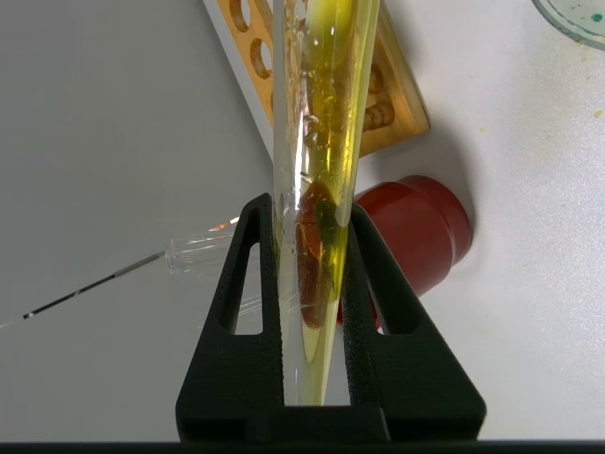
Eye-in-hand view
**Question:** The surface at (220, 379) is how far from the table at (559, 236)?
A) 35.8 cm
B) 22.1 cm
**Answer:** B

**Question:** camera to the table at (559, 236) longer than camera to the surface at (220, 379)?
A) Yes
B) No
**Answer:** A

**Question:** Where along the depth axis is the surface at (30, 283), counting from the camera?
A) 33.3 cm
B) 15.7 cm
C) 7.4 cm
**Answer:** A

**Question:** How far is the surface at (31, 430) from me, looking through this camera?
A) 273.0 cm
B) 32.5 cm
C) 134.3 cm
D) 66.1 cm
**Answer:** B

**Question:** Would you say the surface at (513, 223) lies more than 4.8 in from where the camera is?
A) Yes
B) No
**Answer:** A

